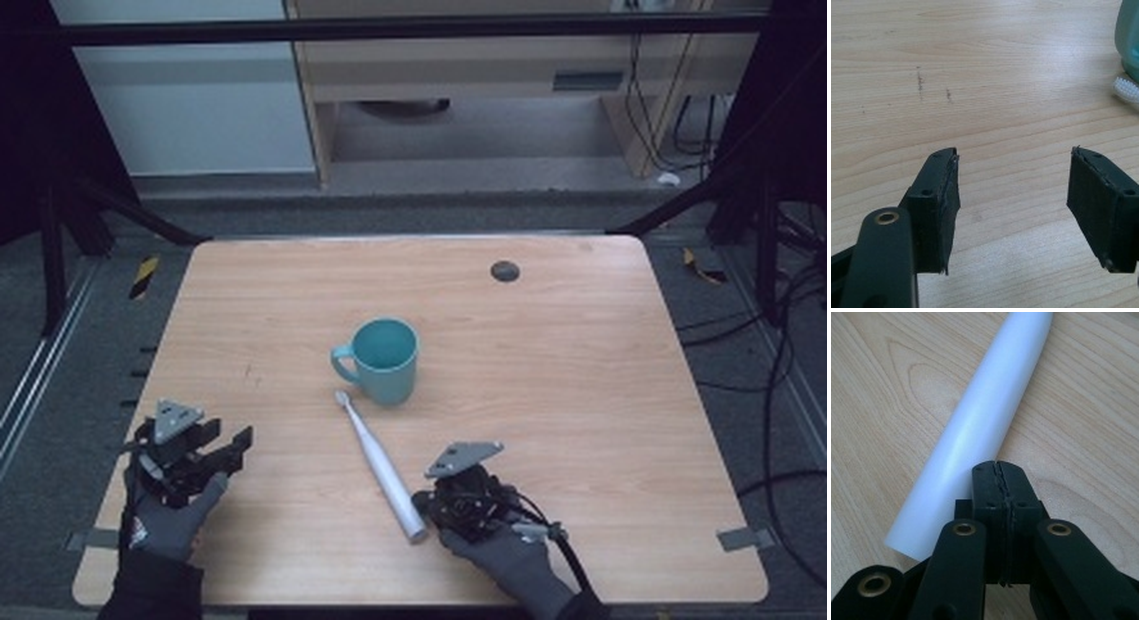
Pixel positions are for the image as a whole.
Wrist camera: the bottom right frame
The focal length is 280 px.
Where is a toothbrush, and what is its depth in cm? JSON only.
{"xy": [976, 433], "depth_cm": 11.9}
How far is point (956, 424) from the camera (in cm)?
12.4
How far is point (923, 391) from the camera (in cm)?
15.1
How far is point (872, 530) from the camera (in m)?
0.121
